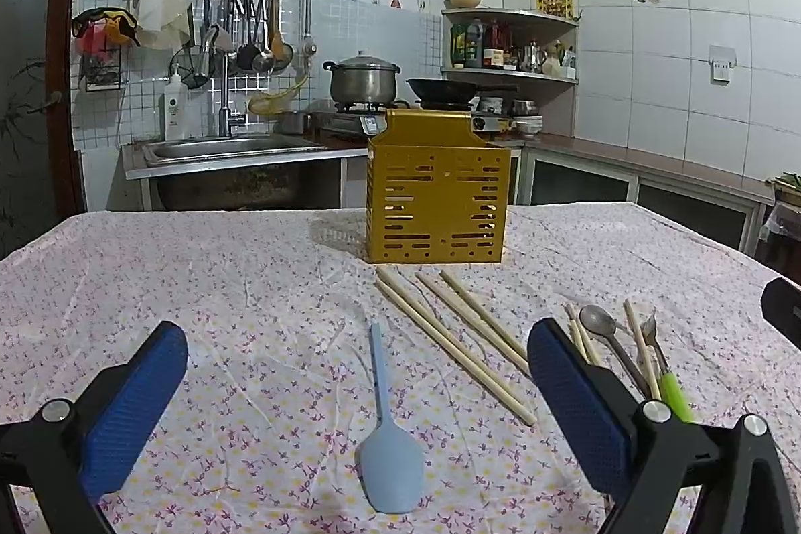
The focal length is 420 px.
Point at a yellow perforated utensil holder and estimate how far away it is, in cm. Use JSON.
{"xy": [434, 183], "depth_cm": 42.4}
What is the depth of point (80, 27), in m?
1.050
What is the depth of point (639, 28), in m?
1.539
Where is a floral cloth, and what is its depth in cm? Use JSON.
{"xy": [241, 509], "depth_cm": 15.2}
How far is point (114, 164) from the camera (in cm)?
134.6
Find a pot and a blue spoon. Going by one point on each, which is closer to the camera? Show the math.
Pot: at (363, 77), depth ≈ 139.7 cm
Blue spoon: at (390, 461), depth ≈ 18.4 cm
Depths: 18.4 < 139.7
Closer to the camera: blue spoon
